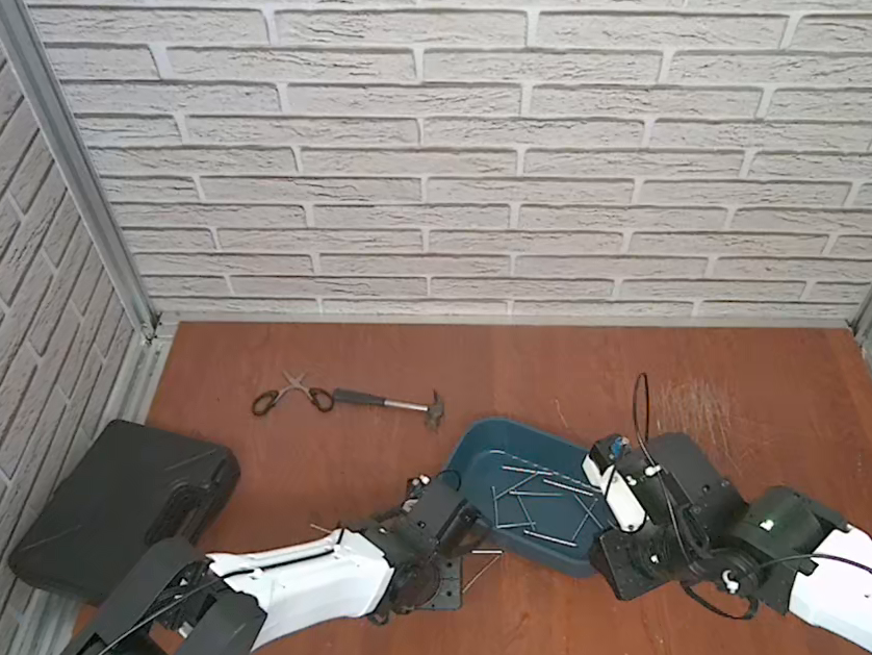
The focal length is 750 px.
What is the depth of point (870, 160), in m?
1.04
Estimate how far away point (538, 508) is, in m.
1.00
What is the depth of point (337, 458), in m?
1.07
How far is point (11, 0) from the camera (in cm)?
85.8
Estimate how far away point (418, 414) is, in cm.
110.0
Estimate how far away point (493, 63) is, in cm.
93.8
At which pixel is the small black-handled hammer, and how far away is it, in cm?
(434, 410), 110.3 cm
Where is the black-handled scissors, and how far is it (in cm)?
(264, 403), 112.0 cm
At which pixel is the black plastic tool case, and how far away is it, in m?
(134, 485), 0.965 m
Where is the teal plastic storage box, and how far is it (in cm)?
(539, 495), 102.2 cm
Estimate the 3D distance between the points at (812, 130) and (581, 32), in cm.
34.9
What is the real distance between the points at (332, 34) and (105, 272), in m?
0.52
